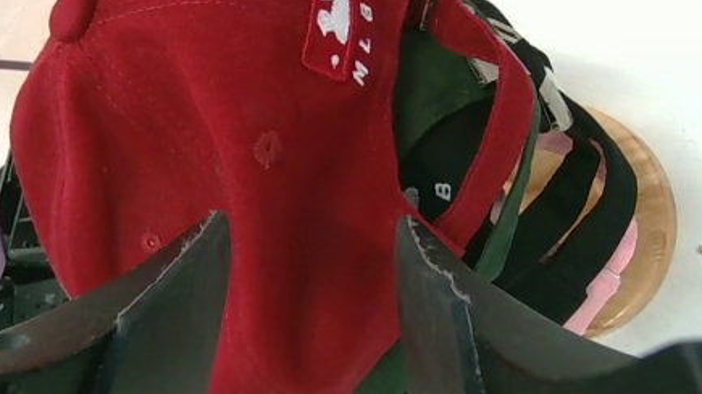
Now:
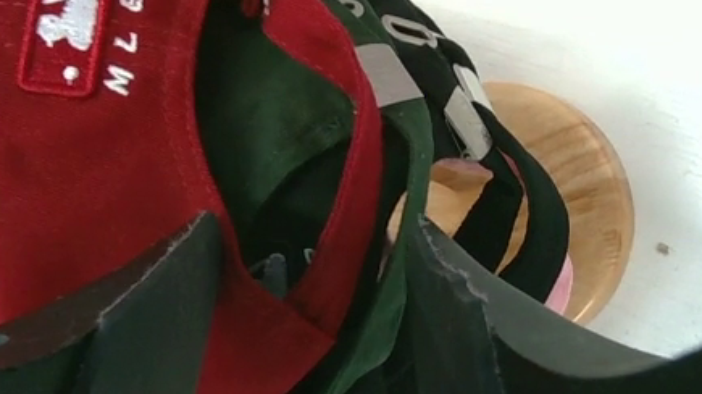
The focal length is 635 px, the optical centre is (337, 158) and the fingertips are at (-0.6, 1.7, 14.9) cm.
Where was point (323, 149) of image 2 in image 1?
[456, 108]
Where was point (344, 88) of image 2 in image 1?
[479, 67]
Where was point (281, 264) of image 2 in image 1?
[415, 196]
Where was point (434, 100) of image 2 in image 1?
[536, 83]
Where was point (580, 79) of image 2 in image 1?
[629, 100]
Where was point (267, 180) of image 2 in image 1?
[414, 128]
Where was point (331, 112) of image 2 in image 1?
[462, 81]
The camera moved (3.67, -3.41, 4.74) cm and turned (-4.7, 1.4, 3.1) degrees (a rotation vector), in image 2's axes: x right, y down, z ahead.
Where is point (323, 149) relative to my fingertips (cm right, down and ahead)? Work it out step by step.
Match in image 1: (456, 108)
Lens distortion: small
Corrected for the turn = (456, 108) rotated by (4.7, -1.4, -3.1) degrees = (437, 49)
Disparity in x = 437 − 323 = 114 px
Pixels from centre = 437 − 337 = 100 px
Depth = (focal length × move right − pixels from centre × move ahead) / disparity = (635 × 3.67 − 100 × 4.74) / 114 = (2330.45 − 474) / 114 = 1856.45 / 114 = 16.3 cm
Right of the camera = (x − centre x) × depth / focal length = (323 − 337) × 16.3 / 635 = -0.4 cm
Down from the camera = (y − centre y) × depth / focal length = (149 − 158) × 16.3 / 635 = -0.2 cm
Offset = (right, down, depth) − fingertips = (-0.4, -0.2, 16.3) − (-0.6, 1.7, 14.9) = (0.2, -1.9, 1.4) cm
Between the fingers? no
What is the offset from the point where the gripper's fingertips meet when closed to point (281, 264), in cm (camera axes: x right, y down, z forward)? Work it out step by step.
Match in image 1: (415, 196)
Lens distortion: small
Corrected for the turn = (415, 196) rotated by (4.7, -1.4, -3.1) degrees = (400, 140)
Disparity in y = 140 − 264 = -124 px
Pixels from centre = 140 − 158 = -18 px
Depth = (focal length × move down − pixels from centre × move ahead) / disparity = (635 × (-3.41) − (-18) × 4.74) / (-124) = (-2165.35 − (-85.32)) / (-124) = -2080.03 / (-124) = 16.8 cm
Right of the camera = (x − centre x) × depth / focal length = (281 − 337) × 16.8 / 635 = -1.5 cm
Down from the camera = (y − centre y) × depth / focal length = (264 − 158) × 16.8 / 635 = 2.8 cm
Offset = (right, down, depth) − fingertips = (-1.5, 2.8, 16.8) − (-0.6, 1.7, 14.9) = (-0.9, 1.1, 1.9) cm
Between the fingers? no
